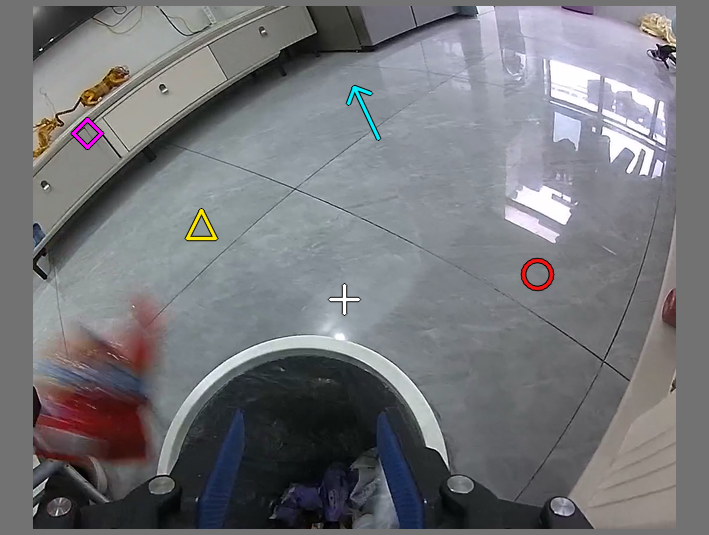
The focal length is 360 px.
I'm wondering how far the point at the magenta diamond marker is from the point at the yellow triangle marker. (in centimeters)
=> Around 78.5 centimeters
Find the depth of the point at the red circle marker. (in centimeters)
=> Around 58.1 centimeters
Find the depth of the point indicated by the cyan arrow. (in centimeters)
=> Around 129.2 centimeters
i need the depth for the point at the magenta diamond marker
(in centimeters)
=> Around 107.5 centimeters
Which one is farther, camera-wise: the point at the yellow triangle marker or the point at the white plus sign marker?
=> The point at the yellow triangle marker
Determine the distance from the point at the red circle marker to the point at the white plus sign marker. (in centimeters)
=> Around 35.9 centimeters
